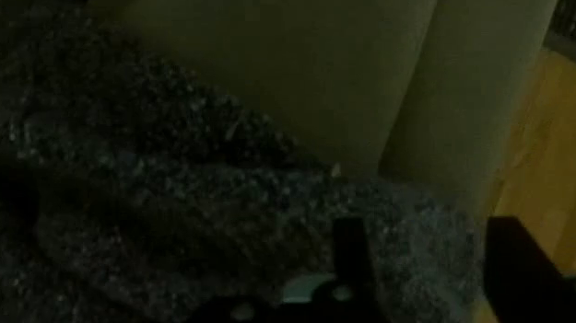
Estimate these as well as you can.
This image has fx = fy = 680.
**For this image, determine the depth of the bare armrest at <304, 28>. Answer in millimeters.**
approx. 227 mm

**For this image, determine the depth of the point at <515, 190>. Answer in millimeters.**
approx. 1100 mm

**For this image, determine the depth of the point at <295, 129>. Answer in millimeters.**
approx. 226 mm

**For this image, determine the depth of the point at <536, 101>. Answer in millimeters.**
approx. 1087 mm

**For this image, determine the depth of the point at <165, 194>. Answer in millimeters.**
approx. 197 mm

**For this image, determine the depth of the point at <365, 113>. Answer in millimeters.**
approx. 239 mm

